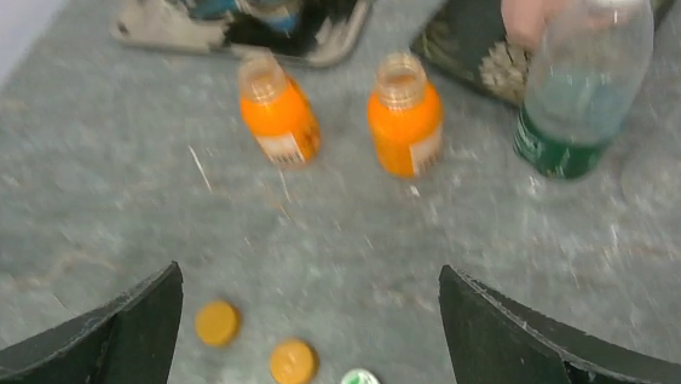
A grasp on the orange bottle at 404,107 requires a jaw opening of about 6.1 cm.
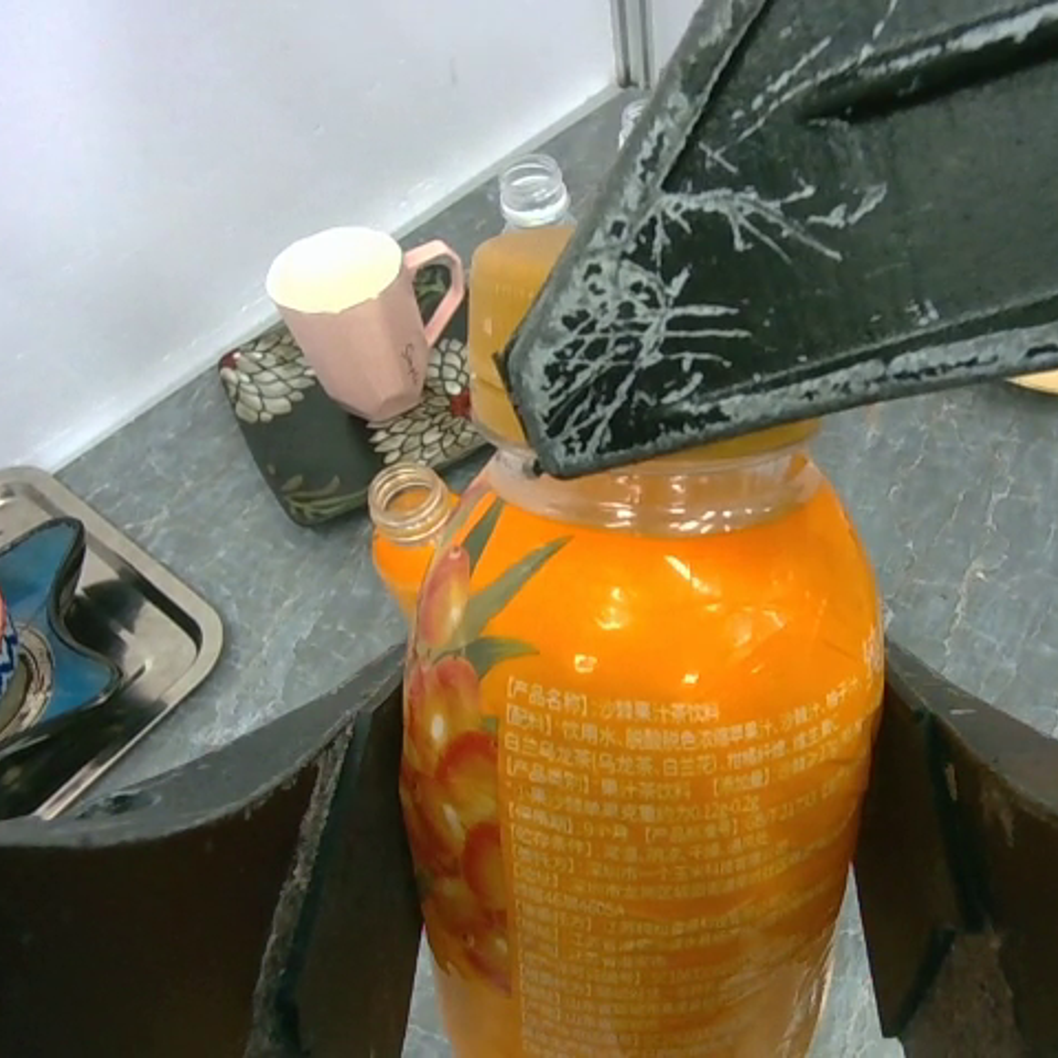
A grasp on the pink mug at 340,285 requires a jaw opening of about 10.9 cm.
